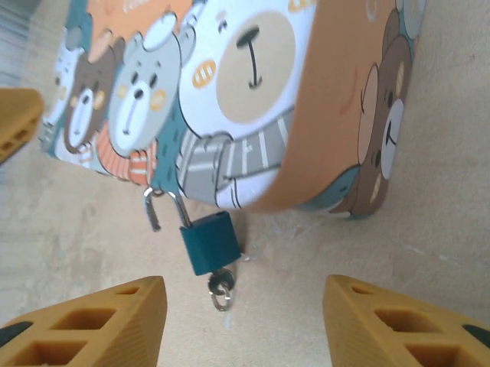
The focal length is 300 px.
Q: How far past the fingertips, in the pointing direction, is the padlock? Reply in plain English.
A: 46 mm or so.
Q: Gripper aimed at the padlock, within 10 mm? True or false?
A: false
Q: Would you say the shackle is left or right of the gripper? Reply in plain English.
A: Going by the photo, left.
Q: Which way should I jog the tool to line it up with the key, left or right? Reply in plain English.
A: From what I can see, left.
